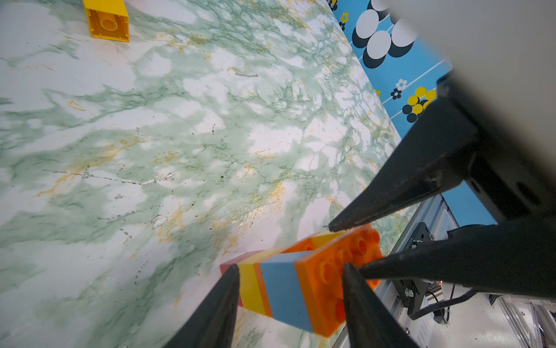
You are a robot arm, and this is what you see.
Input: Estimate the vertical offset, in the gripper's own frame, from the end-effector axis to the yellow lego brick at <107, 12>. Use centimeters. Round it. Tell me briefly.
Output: Around 13 cm up, I think.
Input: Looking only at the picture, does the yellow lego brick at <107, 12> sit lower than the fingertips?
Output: No.
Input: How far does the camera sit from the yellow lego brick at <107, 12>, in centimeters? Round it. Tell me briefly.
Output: It's 19 cm away.
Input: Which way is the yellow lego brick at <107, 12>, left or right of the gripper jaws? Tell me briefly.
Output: Left, no doubt.
